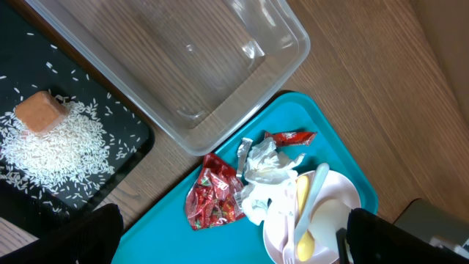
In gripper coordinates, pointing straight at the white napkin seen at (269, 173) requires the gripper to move down.
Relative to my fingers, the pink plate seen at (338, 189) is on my right.
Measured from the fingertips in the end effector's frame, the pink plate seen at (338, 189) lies 176 mm right, 194 mm down and 252 mm forward.
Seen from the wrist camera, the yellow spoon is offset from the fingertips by 122 mm right.
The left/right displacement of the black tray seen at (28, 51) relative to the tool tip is 242 mm left.
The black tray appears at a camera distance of 275 mm.
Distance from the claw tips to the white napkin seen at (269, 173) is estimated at 243 mm.
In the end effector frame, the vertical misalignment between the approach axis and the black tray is 36 mm up.
